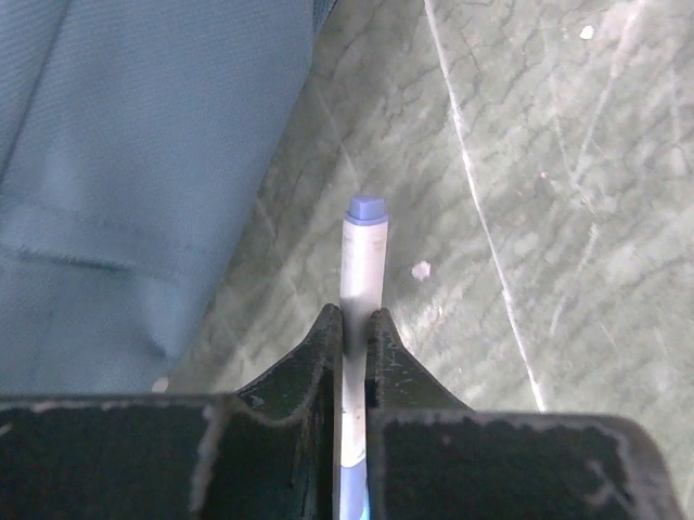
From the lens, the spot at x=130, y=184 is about 116 mm away.
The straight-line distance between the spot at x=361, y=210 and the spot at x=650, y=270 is 121 mm.
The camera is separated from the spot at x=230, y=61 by 112 mm.
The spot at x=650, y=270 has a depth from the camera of 170 mm.
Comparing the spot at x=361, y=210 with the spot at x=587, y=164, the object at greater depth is the spot at x=587, y=164.
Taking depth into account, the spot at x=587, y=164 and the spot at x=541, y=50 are 42 mm apart.
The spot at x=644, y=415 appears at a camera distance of 187 mm.
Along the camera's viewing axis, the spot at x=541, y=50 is 152 mm out.
